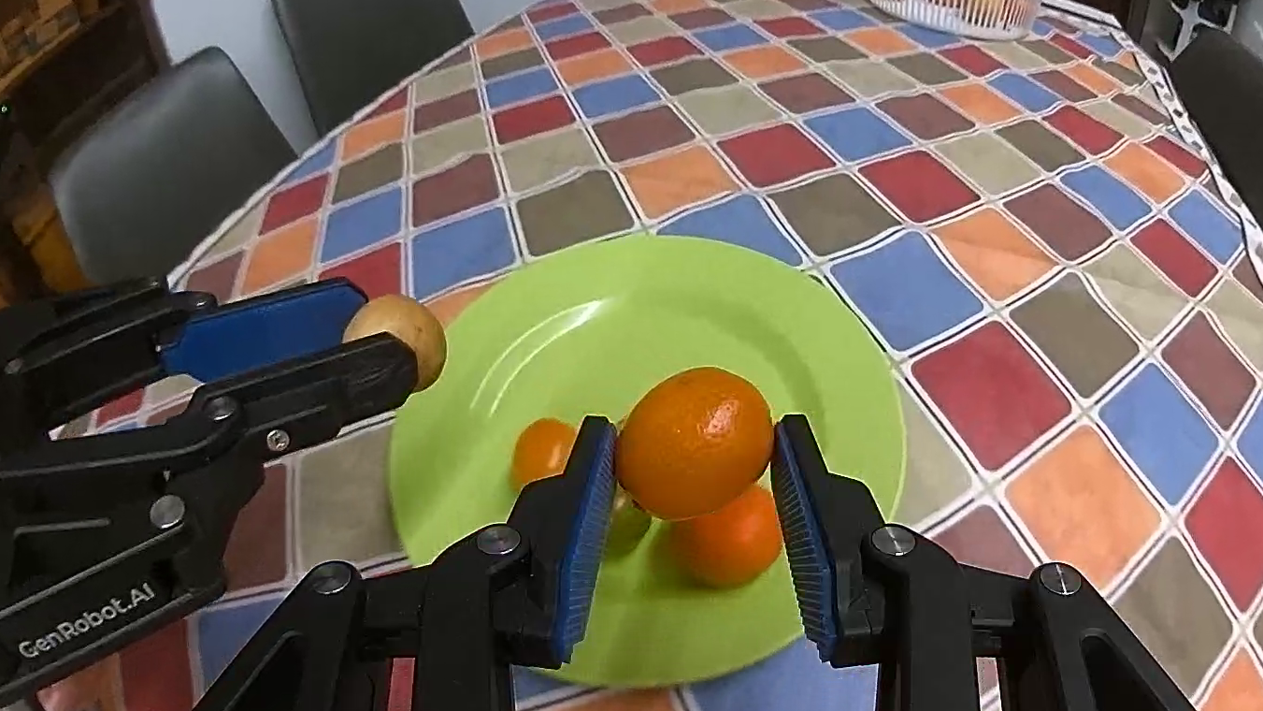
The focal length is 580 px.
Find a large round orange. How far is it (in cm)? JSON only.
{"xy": [697, 440], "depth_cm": 11.0}
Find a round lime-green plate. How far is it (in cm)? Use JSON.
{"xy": [583, 330], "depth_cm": 28.4}
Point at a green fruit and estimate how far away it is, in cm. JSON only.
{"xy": [630, 524], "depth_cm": 20.0}
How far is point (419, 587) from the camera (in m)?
0.066
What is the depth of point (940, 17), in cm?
61.4
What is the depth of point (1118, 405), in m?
0.236
